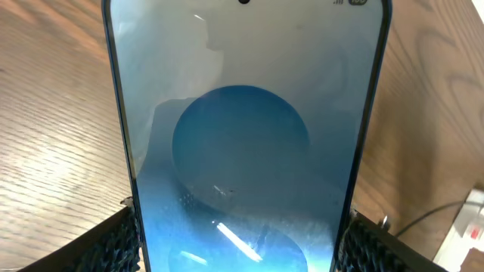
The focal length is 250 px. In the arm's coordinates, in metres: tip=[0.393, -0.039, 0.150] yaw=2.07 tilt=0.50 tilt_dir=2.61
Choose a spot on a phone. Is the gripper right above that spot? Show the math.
Phone: pixel (246, 74)
Spot straight below the gripper: (241, 223)
Error right in the picture ≈ -0.004 m
Error up in the picture ≈ 0.055 m
Picture right, in the arm's axes = (cos(yaw), sin(yaw)) = (cos(2.07), sin(2.07)) = (-0.479, 0.878)
Picture up, in the arm's axes = (-sin(yaw), cos(yaw)) = (-0.878, -0.479)
Move = error right × picture right + error up × picture up = -0.004 × (-0.479, 0.878) + 0.055 × (-0.878, -0.479) = (-0.046, -0.030) m
New position = tip + move = (0.393, -0.039) + (-0.046, -0.030) = (0.347, -0.069) m
Length of the move = √((-0.046)² + (-0.030)²) = 0.055 m
Lined up (within 0.02 m)? 0.055 ≥ 0.02, so no
